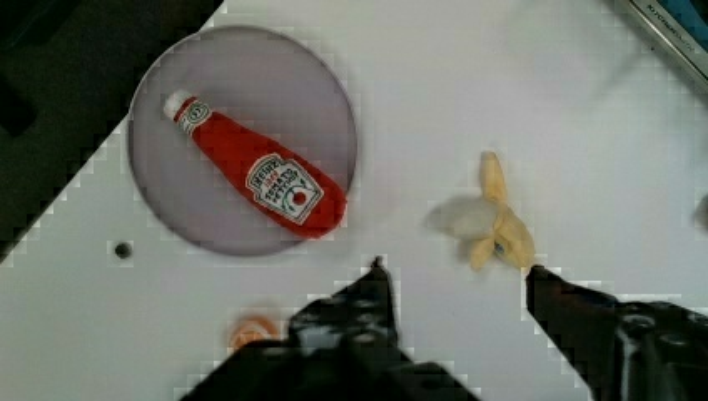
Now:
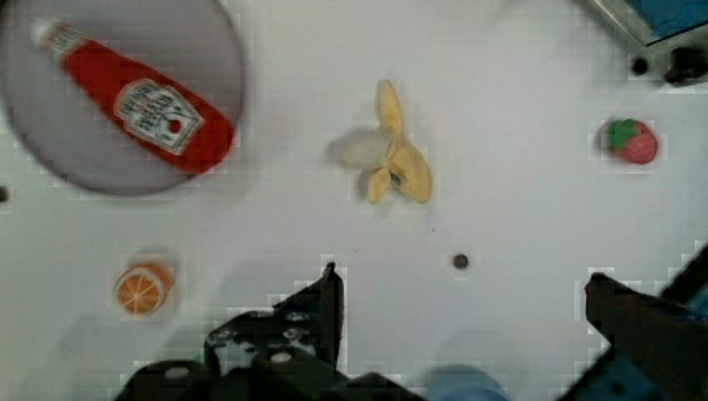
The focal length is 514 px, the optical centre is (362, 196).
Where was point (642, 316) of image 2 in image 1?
on the gripper
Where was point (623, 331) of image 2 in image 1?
on the gripper
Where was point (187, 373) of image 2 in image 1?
on the gripper
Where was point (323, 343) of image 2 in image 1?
on the gripper
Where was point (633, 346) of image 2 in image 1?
on the gripper
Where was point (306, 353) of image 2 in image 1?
on the gripper
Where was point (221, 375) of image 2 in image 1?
on the gripper
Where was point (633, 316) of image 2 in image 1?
on the gripper
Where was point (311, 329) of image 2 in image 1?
on the gripper
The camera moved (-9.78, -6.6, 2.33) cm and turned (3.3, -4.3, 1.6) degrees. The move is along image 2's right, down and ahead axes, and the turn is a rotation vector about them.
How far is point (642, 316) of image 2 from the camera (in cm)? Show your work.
Match in image 1: it moves with the camera, so can't triangulate
Estimated depth ≈ 14.1 cm
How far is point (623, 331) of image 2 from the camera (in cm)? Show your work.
Match in image 1: it moves with the camera, so can't triangulate
Estimated depth ≈ 14.6 cm
